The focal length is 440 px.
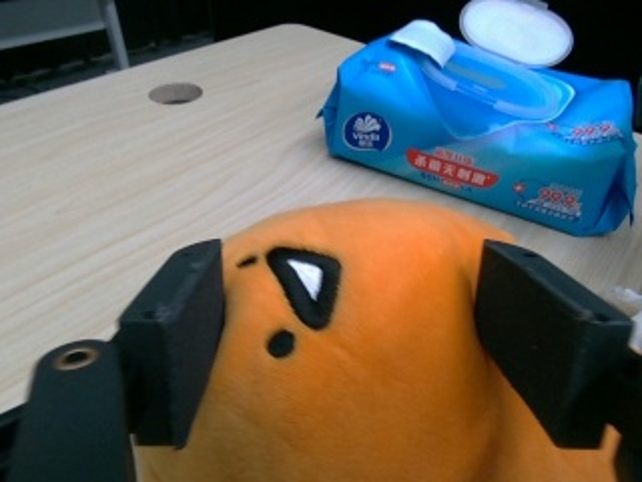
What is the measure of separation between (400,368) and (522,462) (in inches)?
1.23

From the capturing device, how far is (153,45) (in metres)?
1.97

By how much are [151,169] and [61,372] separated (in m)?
0.28

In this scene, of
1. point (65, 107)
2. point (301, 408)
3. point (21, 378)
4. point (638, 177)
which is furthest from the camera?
point (65, 107)

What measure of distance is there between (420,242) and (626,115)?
26.2cm

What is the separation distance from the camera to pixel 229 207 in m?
0.29

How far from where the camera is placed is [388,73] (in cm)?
29.3

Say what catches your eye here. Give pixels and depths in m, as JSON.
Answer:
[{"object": "desk", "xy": [39, 201], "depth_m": 0.282}, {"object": "blue wipes pack", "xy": [492, 131], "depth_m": 0.268}, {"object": "orange plush toy", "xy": [390, 332], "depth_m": 0.085}]

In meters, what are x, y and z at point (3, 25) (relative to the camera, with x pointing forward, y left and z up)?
(1.575, 1.176, 0.797)

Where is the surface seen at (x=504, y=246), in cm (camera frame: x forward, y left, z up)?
(9.5, -4.0, -0.1)

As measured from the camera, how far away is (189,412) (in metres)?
0.07

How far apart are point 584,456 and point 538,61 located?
33.0cm

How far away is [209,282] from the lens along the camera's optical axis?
8.4cm

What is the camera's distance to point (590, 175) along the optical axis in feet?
0.84

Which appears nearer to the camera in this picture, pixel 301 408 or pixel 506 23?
pixel 301 408

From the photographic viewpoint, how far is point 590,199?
265 mm

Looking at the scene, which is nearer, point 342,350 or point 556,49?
point 342,350

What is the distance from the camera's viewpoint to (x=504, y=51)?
34.2cm
